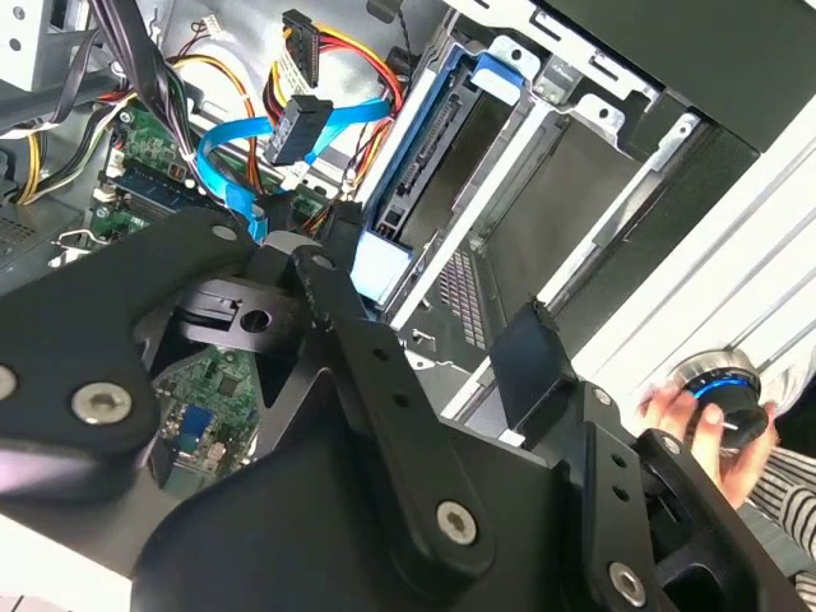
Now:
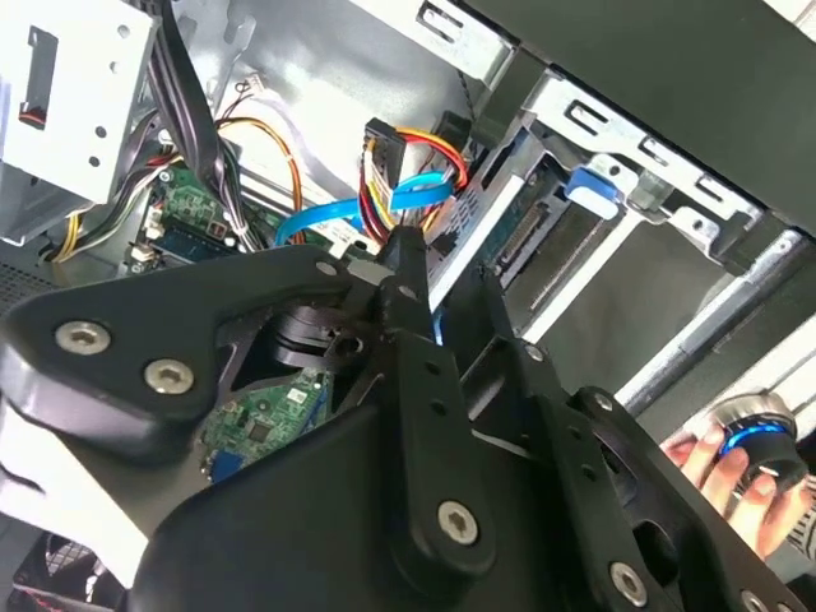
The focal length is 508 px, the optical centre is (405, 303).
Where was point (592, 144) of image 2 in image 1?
[486, 18]
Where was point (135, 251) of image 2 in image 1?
[97, 192]
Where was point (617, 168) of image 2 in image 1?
[519, 52]
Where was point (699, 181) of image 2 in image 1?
[593, 58]
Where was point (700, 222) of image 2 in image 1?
[606, 110]
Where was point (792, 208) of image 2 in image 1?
[683, 83]
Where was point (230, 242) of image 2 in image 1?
[190, 184]
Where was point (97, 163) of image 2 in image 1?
[18, 47]
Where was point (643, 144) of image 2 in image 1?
[534, 18]
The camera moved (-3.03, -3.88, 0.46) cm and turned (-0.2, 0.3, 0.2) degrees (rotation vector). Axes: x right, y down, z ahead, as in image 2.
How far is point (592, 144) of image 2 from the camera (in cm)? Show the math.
Match in image 1: (486, 18)
Lens distortion: small
Without the rotation = (486, 18) rotated by (0.2, -0.3, -0.2) degrees = (482, 16)
Disparity in y = 16 - 144 = -128 px
Pixels from centre = 16 - 303 = -287 px
Depth = (focal length · move down - pixels from centre · move ahead) / disparity = (508 · (-3.88) - (-287) · 0.46) / (-128) = (-1971.04 - (-132.02)) / (-128) = -1839.02 / (-128) = 14.4 cm
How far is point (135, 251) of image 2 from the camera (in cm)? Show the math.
Match in image 1: (97, 192)
Lens distortion: small
Without the rotation = (97, 192) rotated by (0.2, -0.3, -0.2) degrees = (93, 191)
Disparity in y = 191 - 251 = -60 px
Pixels from centre = 191 - 303 = -112 px
Depth = (focal length · move down - pixels from centre · move ahead) / disparity = (508 · (-3.88) - (-112) · 0.46) / (-60) = (-1971.04 - (-51.52)) / (-60) = -1919.52 / (-60) = 32.0 cm
